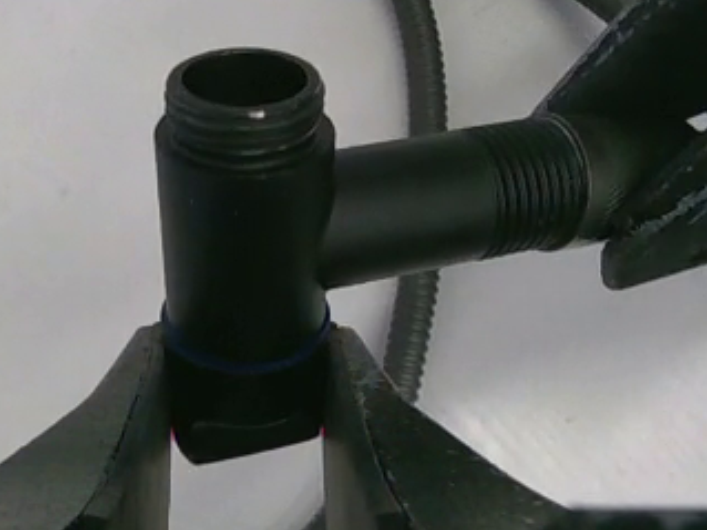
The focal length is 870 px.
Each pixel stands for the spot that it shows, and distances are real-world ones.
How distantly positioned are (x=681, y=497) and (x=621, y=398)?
0.034 meters

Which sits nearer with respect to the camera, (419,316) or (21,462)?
(21,462)

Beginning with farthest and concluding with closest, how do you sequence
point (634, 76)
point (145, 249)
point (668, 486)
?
point (145, 249), point (668, 486), point (634, 76)

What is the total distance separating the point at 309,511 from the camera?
0.279m

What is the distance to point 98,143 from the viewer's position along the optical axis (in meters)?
0.314

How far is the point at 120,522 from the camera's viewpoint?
7.5 centimetres

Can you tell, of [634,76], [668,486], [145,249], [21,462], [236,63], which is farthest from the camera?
[145,249]

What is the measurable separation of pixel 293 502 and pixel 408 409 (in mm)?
184

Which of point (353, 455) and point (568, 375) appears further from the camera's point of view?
point (568, 375)

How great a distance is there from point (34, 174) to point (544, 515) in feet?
0.907

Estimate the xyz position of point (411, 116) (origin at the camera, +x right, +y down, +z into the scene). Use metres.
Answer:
(0.019, -0.052, 0.306)

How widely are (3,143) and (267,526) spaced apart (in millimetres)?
170

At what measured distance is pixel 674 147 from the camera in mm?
140

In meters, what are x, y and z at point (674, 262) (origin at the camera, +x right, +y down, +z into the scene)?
(0.049, 0.000, 0.139)

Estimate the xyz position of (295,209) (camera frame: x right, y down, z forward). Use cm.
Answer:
(-0.8, -0.7, 11.0)

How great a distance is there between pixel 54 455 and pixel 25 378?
220 millimetres

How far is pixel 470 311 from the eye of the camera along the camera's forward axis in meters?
0.296

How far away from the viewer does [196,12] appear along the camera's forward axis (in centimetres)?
32.8

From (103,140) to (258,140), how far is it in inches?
8.91

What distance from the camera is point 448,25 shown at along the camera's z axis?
1.065ft

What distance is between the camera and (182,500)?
0.280m

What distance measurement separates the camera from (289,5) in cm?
32.8
